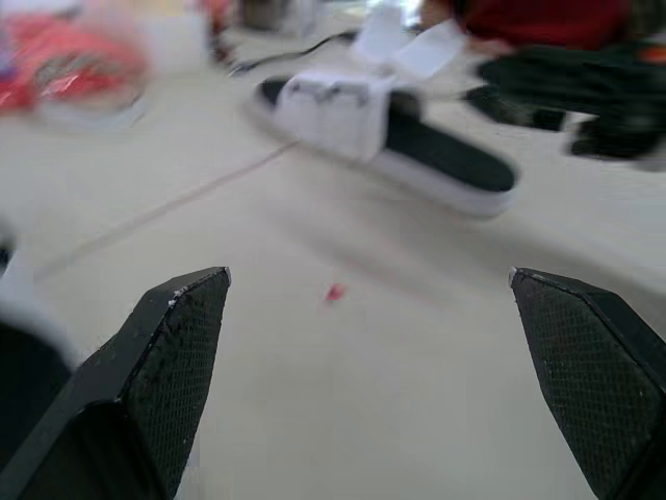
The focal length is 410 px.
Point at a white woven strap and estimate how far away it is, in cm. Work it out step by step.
Position in the image: (334, 111)
Endpoints: (327, 150), (338, 73)
Span in pixels = sqrt((338 - 327)^2 + (150 - 73)^2) = 78 px
Real span: about 6.8 cm
Distance = focal length * real span / span in pixels = 410 * 6.8 / 78 = 35.7 cm
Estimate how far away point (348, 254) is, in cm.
28.6
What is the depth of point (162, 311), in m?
0.070
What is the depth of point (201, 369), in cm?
8.2
